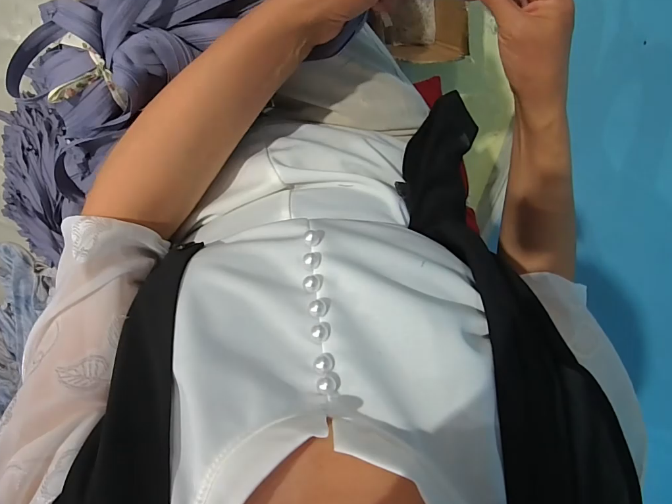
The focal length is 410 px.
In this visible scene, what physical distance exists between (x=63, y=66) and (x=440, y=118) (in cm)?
37.5

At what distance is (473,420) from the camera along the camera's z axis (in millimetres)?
174

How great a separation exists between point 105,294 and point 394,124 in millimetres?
294

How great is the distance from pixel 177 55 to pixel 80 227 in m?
0.147

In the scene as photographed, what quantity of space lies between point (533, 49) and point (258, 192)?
232 millimetres

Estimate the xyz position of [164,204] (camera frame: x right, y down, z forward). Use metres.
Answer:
(-0.124, -0.034, 0.275)

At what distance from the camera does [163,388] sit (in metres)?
0.177

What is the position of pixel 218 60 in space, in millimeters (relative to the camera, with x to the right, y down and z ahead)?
(-73, -125, 235)

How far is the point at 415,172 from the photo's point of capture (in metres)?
0.350

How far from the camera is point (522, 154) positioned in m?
0.313

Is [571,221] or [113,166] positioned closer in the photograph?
[113,166]

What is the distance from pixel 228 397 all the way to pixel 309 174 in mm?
188

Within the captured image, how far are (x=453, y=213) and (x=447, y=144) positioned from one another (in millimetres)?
77

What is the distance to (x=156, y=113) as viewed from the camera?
0.248 meters

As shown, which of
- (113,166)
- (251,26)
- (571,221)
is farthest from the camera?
(571,221)

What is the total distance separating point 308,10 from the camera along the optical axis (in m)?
0.227

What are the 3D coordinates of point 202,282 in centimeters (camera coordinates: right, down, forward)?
(-7.5, 1.7, 21.9)

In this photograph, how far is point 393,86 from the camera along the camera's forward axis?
36.7 centimetres

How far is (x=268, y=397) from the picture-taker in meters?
0.176

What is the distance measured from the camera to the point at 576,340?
27.2 cm

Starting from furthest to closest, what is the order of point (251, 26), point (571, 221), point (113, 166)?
point (571, 221) → point (113, 166) → point (251, 26)
